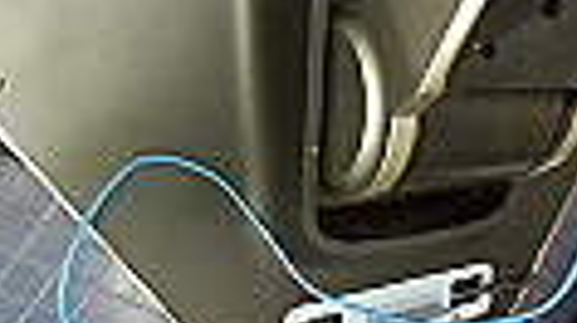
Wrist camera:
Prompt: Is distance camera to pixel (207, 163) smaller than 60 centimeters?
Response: Yes

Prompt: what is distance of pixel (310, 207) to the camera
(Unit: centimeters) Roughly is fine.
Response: The camera is 30 centimeters from pixel (310, 207).

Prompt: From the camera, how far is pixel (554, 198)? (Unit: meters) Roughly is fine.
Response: Around 0.44 meters.

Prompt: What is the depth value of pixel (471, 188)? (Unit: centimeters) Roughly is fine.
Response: It's 41 centimeters away.

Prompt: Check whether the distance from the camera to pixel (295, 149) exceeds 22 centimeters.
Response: Yes

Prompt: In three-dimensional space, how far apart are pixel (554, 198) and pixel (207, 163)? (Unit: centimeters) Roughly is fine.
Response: Somewhere around 36 centimeters.

